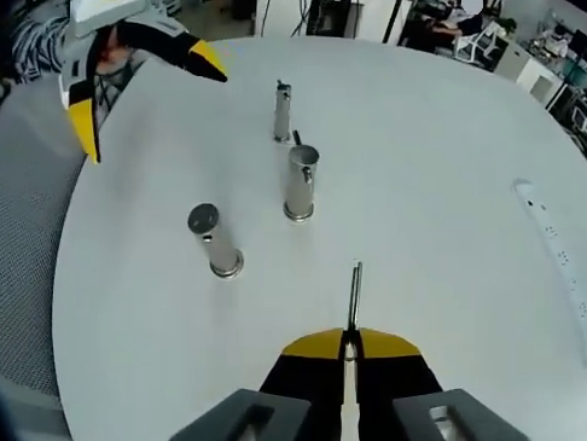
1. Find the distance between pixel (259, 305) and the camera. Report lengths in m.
0.176
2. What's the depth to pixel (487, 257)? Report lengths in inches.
7.8
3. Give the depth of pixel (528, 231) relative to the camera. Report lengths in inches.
8.6
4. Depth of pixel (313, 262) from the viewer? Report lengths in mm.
194
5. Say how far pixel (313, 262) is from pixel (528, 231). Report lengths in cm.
27.4
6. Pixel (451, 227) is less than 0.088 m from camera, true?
No
